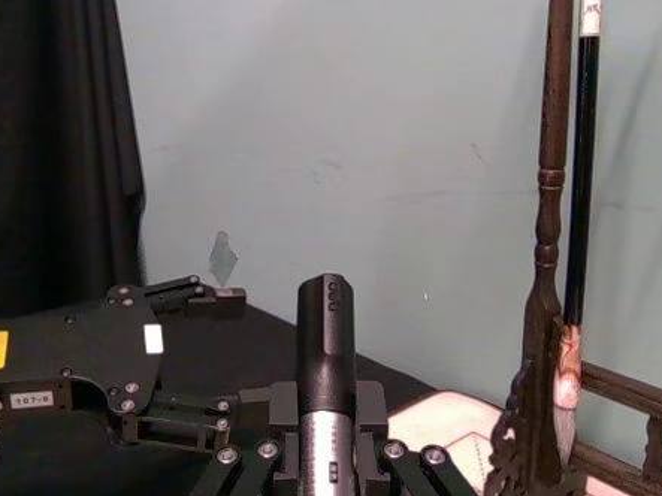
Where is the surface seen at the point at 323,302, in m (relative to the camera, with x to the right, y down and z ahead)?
(-0.002, 0.016, 0.173)

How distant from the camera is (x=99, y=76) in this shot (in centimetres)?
85.7

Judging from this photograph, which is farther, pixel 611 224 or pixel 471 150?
pixel 471 150

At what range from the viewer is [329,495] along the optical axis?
0.146m

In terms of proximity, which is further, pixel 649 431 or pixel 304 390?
pixel 649 431

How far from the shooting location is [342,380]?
0.535 feet

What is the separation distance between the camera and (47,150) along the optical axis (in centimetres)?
85.0

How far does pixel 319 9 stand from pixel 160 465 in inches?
16.83

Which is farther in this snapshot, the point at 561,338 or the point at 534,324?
the point at 534,324

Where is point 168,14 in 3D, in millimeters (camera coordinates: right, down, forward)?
(-224, -322, 780)

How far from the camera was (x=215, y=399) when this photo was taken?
271 mm

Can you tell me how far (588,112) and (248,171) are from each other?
48.1 centimetres

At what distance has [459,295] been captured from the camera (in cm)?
49.5

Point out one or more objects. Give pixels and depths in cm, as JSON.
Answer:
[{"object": "marker", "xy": [325, 378], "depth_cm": 16.2}]

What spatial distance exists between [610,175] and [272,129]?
0.370 m

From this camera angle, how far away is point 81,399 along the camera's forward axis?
0.889 feet

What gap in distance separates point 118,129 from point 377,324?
557 mm

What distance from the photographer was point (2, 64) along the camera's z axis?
0.782 meters
